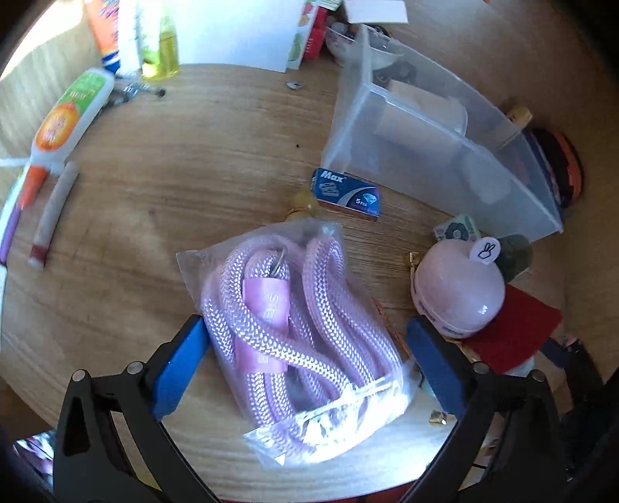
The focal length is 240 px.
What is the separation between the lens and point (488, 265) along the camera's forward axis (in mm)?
109

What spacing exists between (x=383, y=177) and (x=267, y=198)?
0.084 m

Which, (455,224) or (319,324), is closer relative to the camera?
(319,324)

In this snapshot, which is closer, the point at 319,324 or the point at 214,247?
the point at 319,324

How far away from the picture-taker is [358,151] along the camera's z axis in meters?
0.140

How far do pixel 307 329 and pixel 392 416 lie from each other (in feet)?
0.208

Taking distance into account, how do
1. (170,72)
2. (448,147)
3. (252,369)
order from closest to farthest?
(252,369)
(448,147)
(170,72)

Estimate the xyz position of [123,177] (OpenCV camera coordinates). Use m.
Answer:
(-0.130, -0.053, 0.122)

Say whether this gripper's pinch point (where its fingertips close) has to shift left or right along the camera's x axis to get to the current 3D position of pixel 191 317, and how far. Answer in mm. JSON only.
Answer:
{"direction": "left", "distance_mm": 54}

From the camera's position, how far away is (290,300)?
0.333 ft

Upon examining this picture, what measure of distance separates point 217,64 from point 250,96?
82 millimetres

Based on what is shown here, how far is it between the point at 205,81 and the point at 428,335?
0.874 ft

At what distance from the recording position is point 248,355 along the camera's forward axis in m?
0.087

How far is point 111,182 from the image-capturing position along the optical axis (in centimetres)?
11.9

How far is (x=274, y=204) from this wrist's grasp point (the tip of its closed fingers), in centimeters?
7.0

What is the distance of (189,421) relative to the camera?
9.1cm

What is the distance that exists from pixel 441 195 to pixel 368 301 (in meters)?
0.104

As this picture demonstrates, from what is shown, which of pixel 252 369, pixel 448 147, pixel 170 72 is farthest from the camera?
pixel 170 72

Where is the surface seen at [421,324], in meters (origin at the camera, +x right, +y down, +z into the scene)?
(0.051, 0.032, 0.096)

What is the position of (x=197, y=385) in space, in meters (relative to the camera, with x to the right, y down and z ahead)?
(-0.058, 0.069, 0.100)

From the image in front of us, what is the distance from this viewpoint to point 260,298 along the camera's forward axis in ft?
0.310

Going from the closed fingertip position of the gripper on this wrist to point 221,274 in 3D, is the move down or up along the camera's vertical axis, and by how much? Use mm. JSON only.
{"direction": "up", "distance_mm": 25}

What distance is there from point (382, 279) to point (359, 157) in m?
0.081

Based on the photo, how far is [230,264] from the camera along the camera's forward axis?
0.326 ft

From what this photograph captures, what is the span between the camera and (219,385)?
0.103m

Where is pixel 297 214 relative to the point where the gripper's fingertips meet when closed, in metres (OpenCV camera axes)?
(-0.007, -0.058, 0.012)

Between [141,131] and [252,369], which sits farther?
[141,131]
